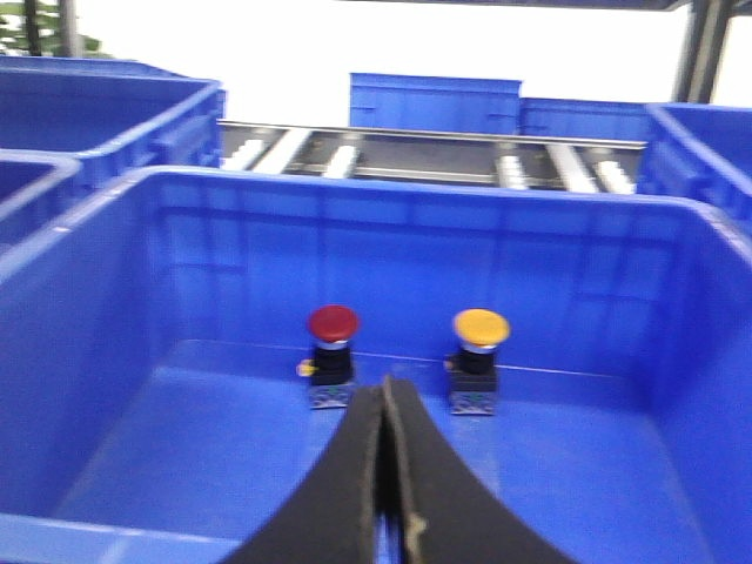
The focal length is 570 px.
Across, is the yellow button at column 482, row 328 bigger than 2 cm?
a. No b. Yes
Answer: b.
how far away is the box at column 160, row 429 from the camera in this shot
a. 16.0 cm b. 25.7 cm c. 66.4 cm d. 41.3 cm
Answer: d.
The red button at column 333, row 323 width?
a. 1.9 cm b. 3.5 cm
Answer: b.
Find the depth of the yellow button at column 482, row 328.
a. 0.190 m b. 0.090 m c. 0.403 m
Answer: c.
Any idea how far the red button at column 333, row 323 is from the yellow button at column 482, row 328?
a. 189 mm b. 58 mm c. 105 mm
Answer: c.
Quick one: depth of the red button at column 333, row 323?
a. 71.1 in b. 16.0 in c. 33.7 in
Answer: b.
